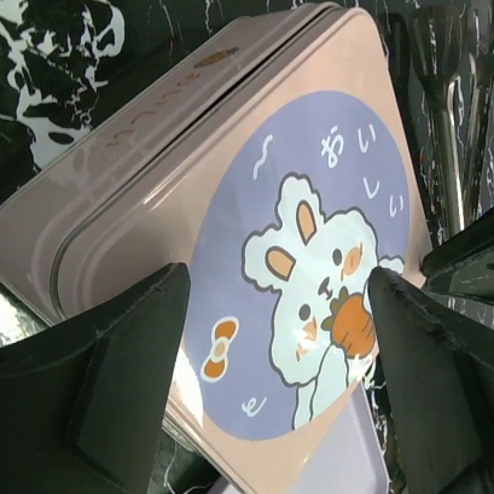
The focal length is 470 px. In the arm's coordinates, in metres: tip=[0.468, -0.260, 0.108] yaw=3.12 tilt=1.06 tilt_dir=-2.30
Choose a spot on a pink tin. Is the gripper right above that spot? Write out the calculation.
Pink tin: at (257, 169)
Where the gripper would land: (217, 263)
Offset right in the picture ~ 0.018 m
Offset up in the picture ~ 0.033 m
Picture right, in the arm's axes = (cos(yaw), sin(yaw)) = (cos(3.12), sin(3.12)) = (-1.000, 0.022)
Picture up, in the arm's axes = (-sin(yaw), cos(yaw)) = (-0.022, -1.000)
Move = offset right * picture right + offset up * picture up = 0.018 * (-1.000, 0.022) + 0.033 * (-0.022, -1.000) = (-0.019, -0.033) m
Target = tip + move = (0.468, -0.260) + (-0.019, -0.033) = (0.449, -0.293) m
Distance to move = sqrt((-0.019)**2 + (-0.033)**2) = 0.038 m
Lined up (within 0.02 m)? 0.038 >= 0.02, so no
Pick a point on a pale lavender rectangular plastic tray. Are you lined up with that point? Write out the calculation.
Pale lavender rectangular plastic tray: at (346, 469)
Where the gripper would land: (217, 263)
Offset right in the picture ~ 0.202 m
Offset up in the picture ~ -0.225 m
Picture right, in the arm's axes = (cos(yaw), sin(yaw)) = (cos(3.12), sin(3.12)) = (-1.000, 0.022)
Picture up, in the arm's axes = (-sin(yaw), cos(yaw)) = (-0.022, -1.000)
Move = offset right * picture right + offset up * picture up = 0.202 * (-1.000, 0.022) + (-0.225) * (-0.022, -1.000) = (-0.197, 0.229) m
Target = tip + move = (0.468, -0.260) + (-0.197, 0.229) = (0.271, -0.031) m
Distance to move = sqrt((-0.197)**2 + 0.229**2) = 0.302 m
Lined up (within 0.02 m)? 0.302 >= 0.02, so no
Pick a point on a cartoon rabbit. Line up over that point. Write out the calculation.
Cartoon rabbit: at (317, 260)
Where the gripper would land: (217, 263)
Offset right in the picture ~ 0.061 m
Offset up in the picture ~ -0.010 m
Picture right, in the arm's axes = (cos(yaw), sin(yaw)) = (cos(3.12), sin(3.12)) = (-1.000, 0.022)
Picture up, in the arm's axes = (-sin(yaw), cos(yaw)) = (-0.022, -1.000)
Move = offset right * picture right + offset up * picture up = 0.061 * (-1.000, 0.022) + (-0.010) * (-0.022, -1.000) = (-0.061, 0.011) m
Target = tip + move = (0.468, -0.260) + (-0.061, 0.011) = (0.407, -0.249) m
Distance to move = sqrt((-0.061)**2 + 0.011**2) = 0.062 m
Lined up already (within 0.02 m)? 0.062 >= 0.02, so no
